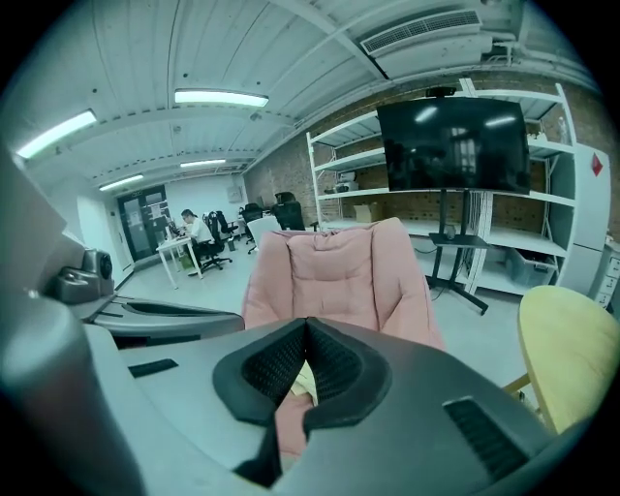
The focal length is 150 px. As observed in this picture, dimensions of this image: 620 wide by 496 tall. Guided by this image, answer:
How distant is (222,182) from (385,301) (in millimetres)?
6477

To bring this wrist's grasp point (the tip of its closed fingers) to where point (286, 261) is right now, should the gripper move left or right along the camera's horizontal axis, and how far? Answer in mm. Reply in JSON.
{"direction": "left", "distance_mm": 97}

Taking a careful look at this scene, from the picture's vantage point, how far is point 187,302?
1.636 metres

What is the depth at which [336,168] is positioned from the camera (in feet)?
6.621

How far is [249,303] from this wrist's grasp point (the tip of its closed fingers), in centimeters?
46.7

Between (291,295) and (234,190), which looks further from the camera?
(234,190)

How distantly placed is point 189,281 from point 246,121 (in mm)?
3470

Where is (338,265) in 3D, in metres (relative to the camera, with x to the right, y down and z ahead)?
(0.121, 0.086, 0.600)

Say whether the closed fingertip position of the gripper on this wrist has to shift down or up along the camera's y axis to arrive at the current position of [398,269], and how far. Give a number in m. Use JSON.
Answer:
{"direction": "down", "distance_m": 0.035}

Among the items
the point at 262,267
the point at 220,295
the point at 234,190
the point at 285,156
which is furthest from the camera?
the point at 234,190

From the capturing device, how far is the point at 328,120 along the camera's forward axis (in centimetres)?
222.6

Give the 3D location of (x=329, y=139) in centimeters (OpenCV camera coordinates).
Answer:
(30.1, -158.1, 188.3)

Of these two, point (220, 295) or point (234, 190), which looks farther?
point (234, 190)

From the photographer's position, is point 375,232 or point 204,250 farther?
point 204,250

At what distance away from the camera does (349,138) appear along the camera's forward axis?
1.918 m

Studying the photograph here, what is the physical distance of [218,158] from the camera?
348.8cm

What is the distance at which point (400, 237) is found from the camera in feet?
1.704

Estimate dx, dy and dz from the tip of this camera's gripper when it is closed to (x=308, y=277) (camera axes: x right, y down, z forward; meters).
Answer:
(0.002, 0.088, 0.520)

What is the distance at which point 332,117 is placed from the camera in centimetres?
214.6

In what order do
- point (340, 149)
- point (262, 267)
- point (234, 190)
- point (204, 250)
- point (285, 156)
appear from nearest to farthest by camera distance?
1. point (262, 267)
2. point (340, 149)
3. point (204, 250)
4. point (285, 156)
5. point (234, 190)

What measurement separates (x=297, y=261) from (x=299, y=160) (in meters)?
3.150

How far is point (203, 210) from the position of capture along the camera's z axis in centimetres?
469.8

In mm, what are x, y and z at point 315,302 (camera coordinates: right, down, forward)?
(24, 243, 594)

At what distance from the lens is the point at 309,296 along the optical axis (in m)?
0.602

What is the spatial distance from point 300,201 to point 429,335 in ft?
11.135

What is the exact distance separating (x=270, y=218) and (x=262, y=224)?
7.26 inches

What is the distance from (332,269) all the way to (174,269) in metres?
4.183
